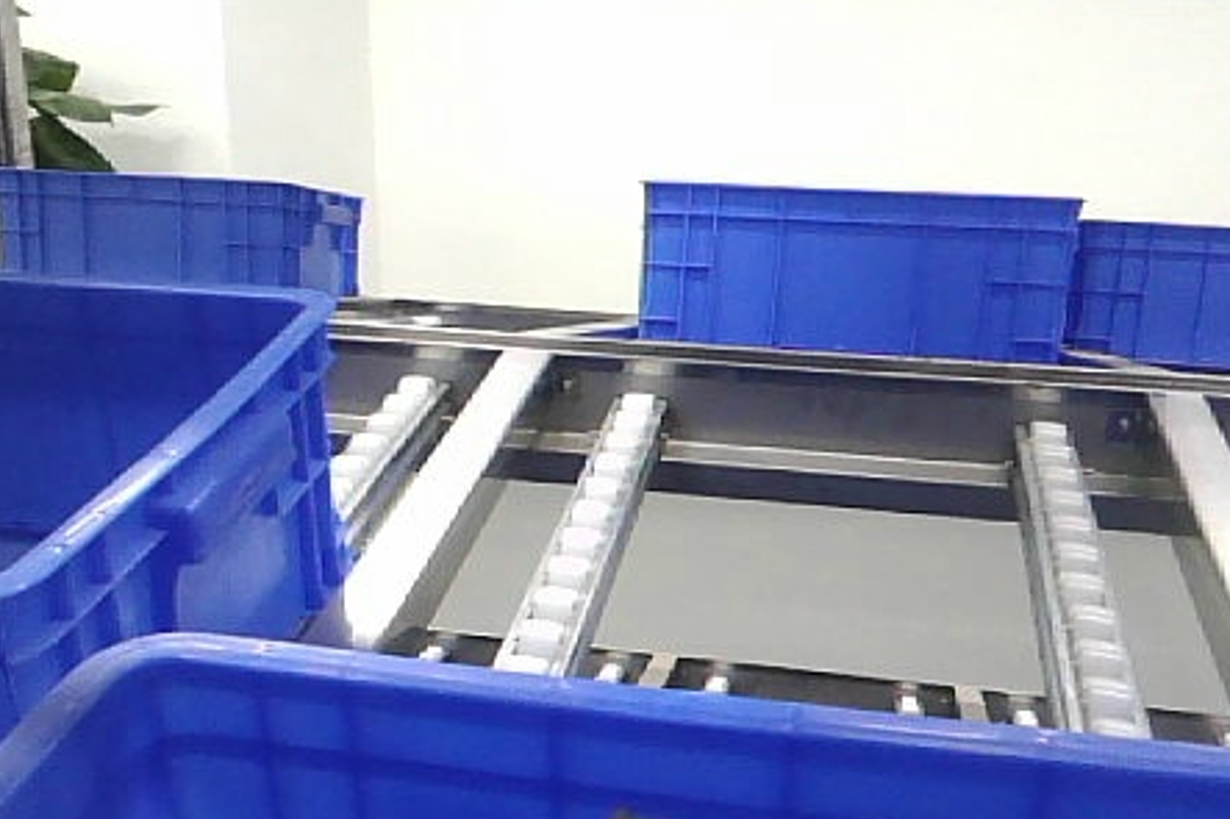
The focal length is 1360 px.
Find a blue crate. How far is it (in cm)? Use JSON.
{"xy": [789, 267], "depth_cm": 120.8}
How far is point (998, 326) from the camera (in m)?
1.19
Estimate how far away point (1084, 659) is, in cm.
68.5
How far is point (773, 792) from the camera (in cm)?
38.3
